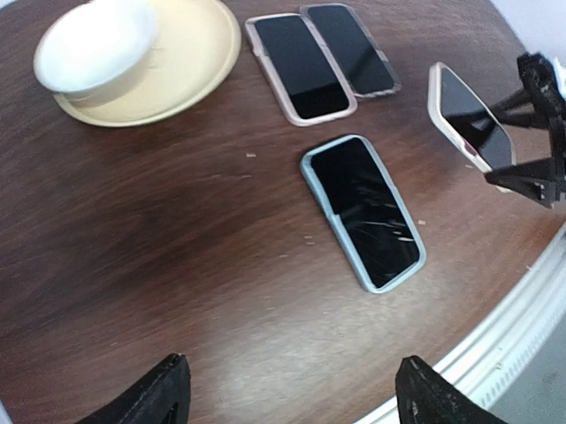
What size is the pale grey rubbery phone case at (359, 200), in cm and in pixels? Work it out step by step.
Real span ≈ 15.6 cm
Endpoints: (329, 142), (402, 281)
Apparent span = √((402 - 329)² + (281 - 142)²) = 157 px
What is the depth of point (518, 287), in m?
0.335
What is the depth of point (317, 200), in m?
0.281
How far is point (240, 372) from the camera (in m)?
0.238
